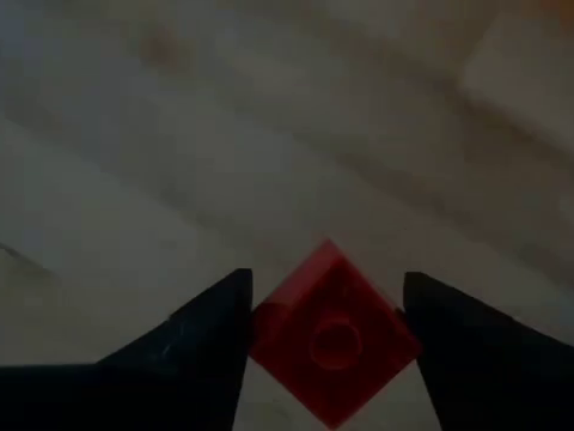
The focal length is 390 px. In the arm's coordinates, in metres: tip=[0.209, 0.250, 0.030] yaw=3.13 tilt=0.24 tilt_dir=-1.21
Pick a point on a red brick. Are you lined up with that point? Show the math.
Red brick: at (330, 333)
Where the gripper would land: (332, 283)
Error right in the image: about 0.000 m
Error up in the image: about -0.004 m
Image right, in the arm's axes = (cos(yaw), sin(yaw)) = (cos(3.13), sin(3.13)) = (-1.000, 0.012)
Image up, in the arm's axes = (-sin(yaw), cos(yaw)) = (-0.012, -1.000)
Move = error right * image right + error up * image up = 0.000 * (-1.000, 0.012) + (-0.004) * (-0.012, -1.000) = (0.000, 0.004) m
Target = tip + move = (0.209, 0.250) + (0.000, 0.004) = (0.209, 0.254) m
Distance to move = sqrt(0.000^2 + 0.004^2) = 0.004 m
Lined up (within 0.02 m)? 0.004 < 0.02, so yes
